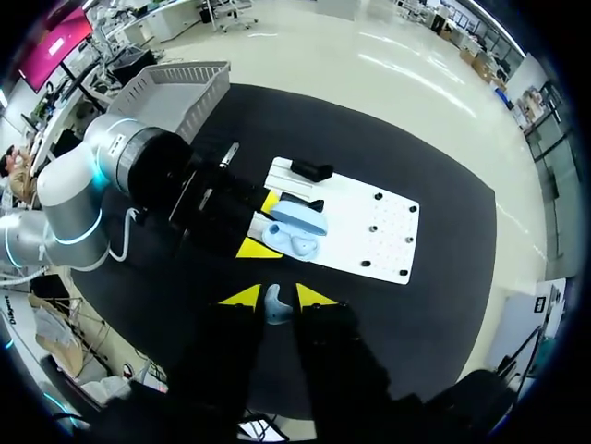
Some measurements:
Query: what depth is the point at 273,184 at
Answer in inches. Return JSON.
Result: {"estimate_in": 12.8}
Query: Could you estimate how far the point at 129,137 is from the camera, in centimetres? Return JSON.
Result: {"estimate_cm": 11.1}
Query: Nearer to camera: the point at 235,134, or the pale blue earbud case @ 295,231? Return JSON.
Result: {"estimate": "pale blue earbud case @ 295,231"}
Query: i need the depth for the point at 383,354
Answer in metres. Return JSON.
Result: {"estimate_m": 0.256}
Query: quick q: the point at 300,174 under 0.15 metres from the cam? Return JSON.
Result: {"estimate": false}
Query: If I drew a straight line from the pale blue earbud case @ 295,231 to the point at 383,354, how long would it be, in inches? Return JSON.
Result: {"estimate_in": 12.3}
